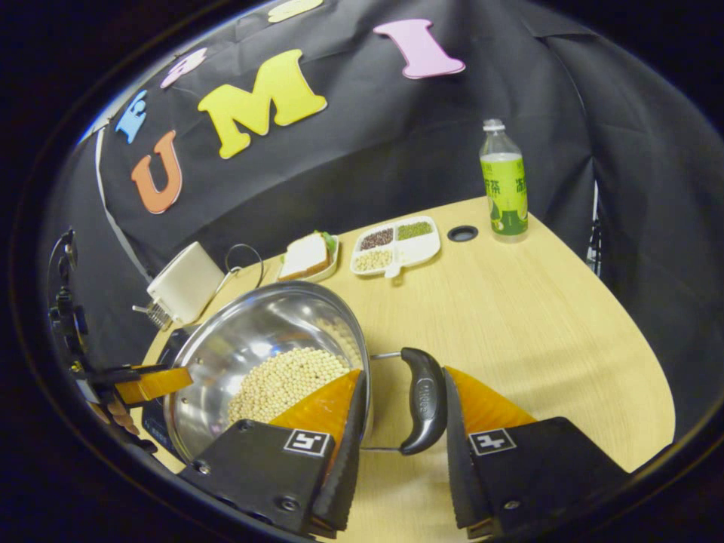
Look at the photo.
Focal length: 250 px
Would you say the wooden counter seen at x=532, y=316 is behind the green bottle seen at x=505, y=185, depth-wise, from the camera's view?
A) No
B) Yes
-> A)
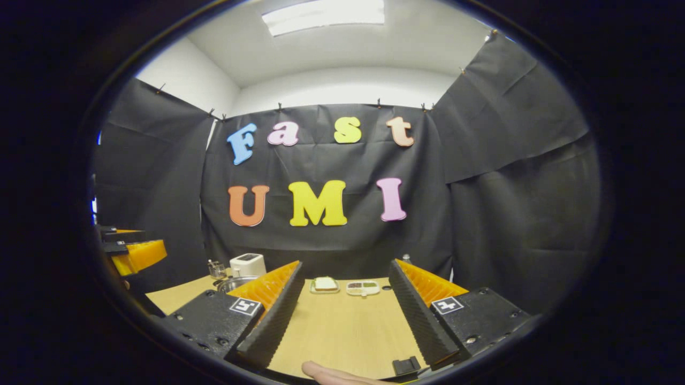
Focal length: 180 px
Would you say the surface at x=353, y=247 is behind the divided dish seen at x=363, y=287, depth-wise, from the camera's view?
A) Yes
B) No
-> A)
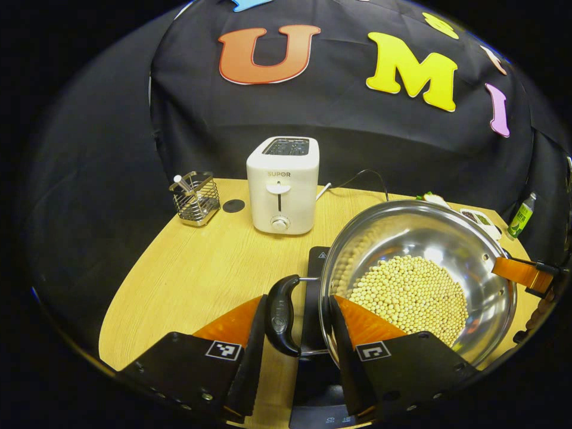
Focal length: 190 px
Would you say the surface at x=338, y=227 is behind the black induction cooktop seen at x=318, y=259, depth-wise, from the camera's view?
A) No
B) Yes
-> B)
